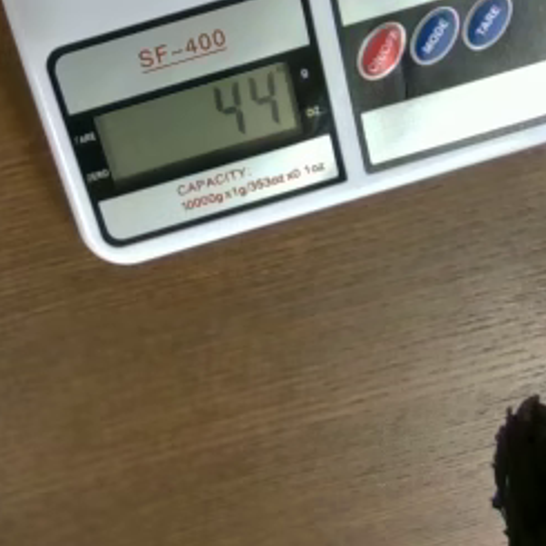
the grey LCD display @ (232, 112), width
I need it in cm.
Around 1.7 cm, I'd say.
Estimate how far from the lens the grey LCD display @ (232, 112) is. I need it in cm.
19.1 cm from the camera.
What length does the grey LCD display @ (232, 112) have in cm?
It's 5.2 cm long.
